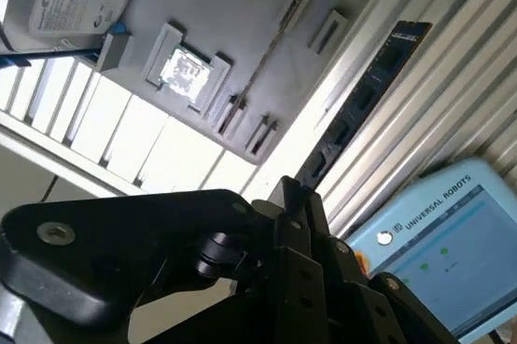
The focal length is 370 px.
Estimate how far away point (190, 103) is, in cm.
34.1
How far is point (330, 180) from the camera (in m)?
0.39
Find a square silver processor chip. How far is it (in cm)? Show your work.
Location: (185, 73)
Endpoints: (167, 62), (203, 85)
Size in pixels = sqrt((203 - 167)^2 + (85 - 62)^2) = 43 px
Actual size: about 3.6 cm
Distance from the camera = focal length * actual size / size in pixels = 370 * 3.6 / 43 = 31.0 cm
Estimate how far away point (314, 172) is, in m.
0.15
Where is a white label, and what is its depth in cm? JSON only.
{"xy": [62, 14], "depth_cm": 23.0}
